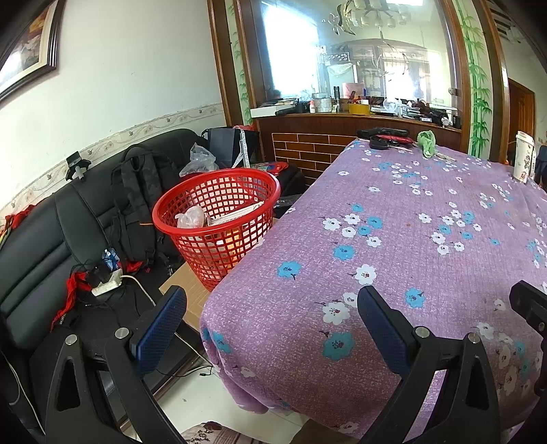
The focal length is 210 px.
From where this photo was taken, how far away is the red basket @ (219,208)? Answer in a sentence. Answer: The camera sees the red basket @ (219,208) at a depth of 41.9 centimetres.
Do you think the spot at pixel (243,161) or the spot at pixel (257,279) is closer to the camera? Answer in a sentence. Answer: Depth-wise, of the spot at pixel (243,161) and the spot at pixel (257,279), the nearer is the spot at pixel (257,279).
Compute the depth of the spot at pixel (124,221) in camera coordinates. Answer in a sentence. Answer: The spot at pixel (124,221) is at a depth of 72.8 centimetres.
Compare the spot at pixel (418,150) with the spot at pixel (131,279): which one is closer to the camera? Answer in a sentence. Answer: In this photo, of the spot at pixel (418,150) and the spot at pixel (131,279), the one closer to the camera is the spot at pixel (418,150).
Estimate the real-world distance between the spot at pixel (131,279) and the red basket @ (219,208). Answer in a sentence. Answer: The spot at pixel (131,279) and the red basket @ (219,208) sit about 57.5 centimetres from each other.
Give me the range from the camera to the spot at pixel (162,235). Answer in a sentence. Answer: The z-distance from the camera to the spot at pixel (162,235) is 74.3 centimetres.
Q: distance between the spot at pixel (124,221) and the spot at pixel (243,161)? Answer in a sentence. Answer: The spot at pixel (243,161) lies at a distance from the spot at pixel (124,221) of about 64.7 centimetres.
